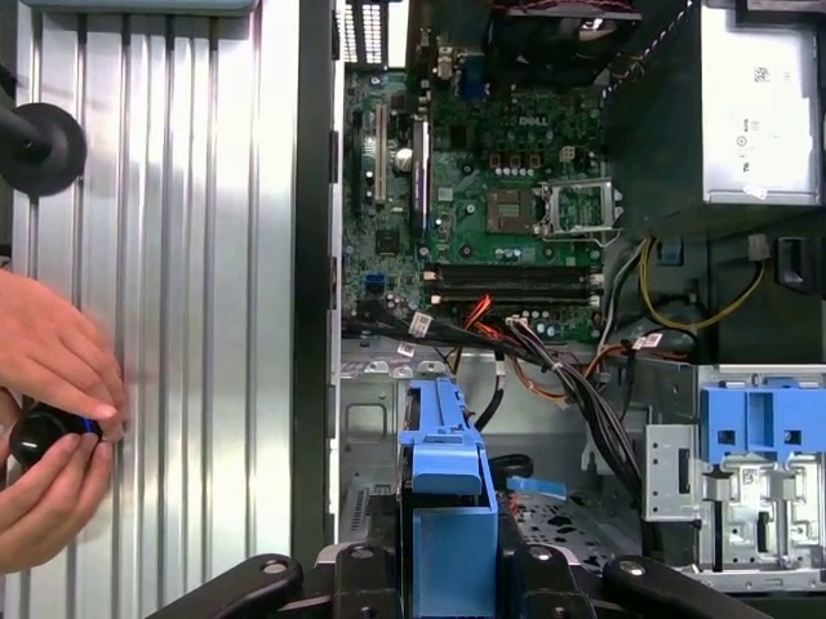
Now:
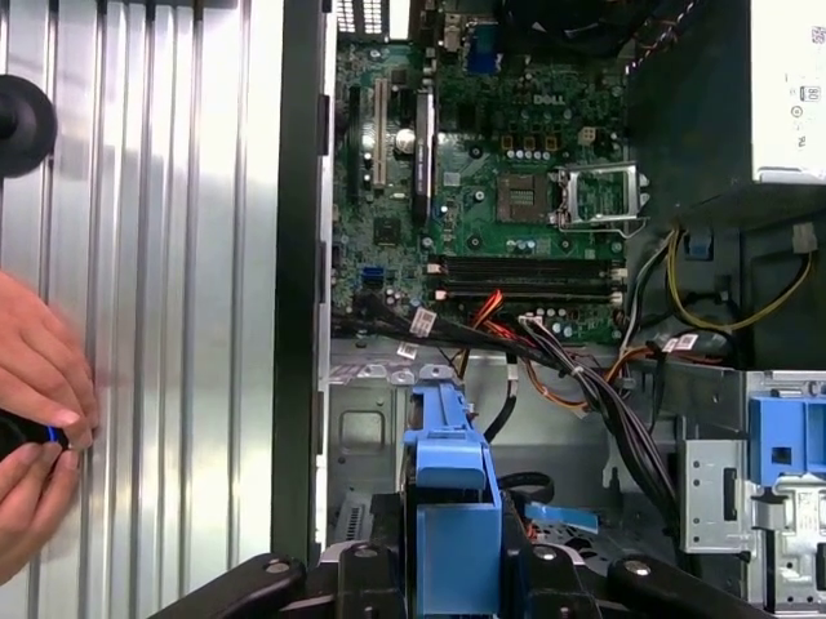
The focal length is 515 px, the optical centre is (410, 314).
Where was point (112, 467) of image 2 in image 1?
[141, 457]
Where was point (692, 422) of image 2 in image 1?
[656, 410]
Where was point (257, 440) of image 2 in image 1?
[271, 431]
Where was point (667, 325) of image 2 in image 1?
[641, 324]
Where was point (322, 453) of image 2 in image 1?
[334, 438]
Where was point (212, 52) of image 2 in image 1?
[226, 79]
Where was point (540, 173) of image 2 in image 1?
[525, 188]
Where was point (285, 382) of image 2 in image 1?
[304, 378]
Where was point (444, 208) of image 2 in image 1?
[439, 221]
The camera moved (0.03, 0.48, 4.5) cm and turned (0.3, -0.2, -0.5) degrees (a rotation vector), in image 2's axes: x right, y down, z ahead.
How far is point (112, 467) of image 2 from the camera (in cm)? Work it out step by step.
Match in image 1: (141, 457)
Lens distortion: small
Corrected for the turn = (141, 457) rotated by (-0.3, 0.2, 0.5) degrees = (142, 457)
Disparity in x = 142 − 112 = 30 px
Pixels from centre = 142 − 410 = -268 px
Depth = (focal length × move right − pixels from centre × move ahead) / disparity = (515 × 0.03 − (-268) × 4.5) / 30 = (15.45 − (-1206)) / 30 = 1221.45 / 30 = 40.7 cm
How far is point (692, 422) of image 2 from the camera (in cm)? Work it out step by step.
Match in image 1: (656, 410)
Lens distortion: small
Corrected for the turn = (656, 410) rotated by (-0.3, 0.2, 0.5) degrees = (658, 415)
Disparity in x = 658 − 692 = -34 px
Pixels from centre = 658 − 410 = 248 px
Depth = (focal length × move right − pixels from centre × move ahead) / disparity = (515 × 0.03 − 248 × 4.5) / (-34) = (15.45 − 1116) / (-34) = -1100.55 / (-34) = 32.4 cm
